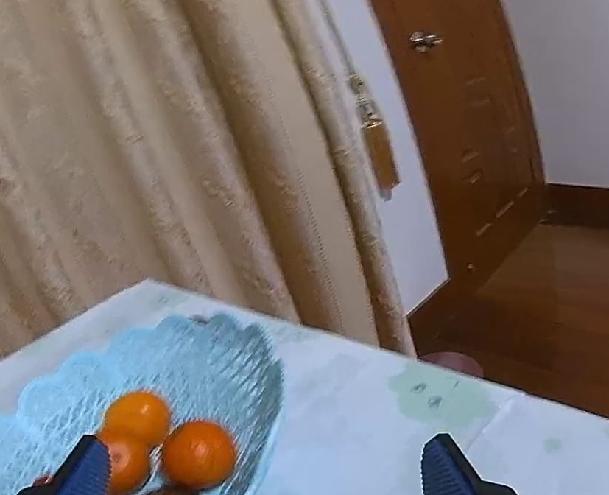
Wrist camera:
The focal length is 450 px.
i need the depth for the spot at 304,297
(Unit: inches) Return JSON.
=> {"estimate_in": 38.1}
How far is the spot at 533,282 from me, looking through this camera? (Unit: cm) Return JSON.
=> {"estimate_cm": 166.2}
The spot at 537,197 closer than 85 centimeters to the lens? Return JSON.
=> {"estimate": false}
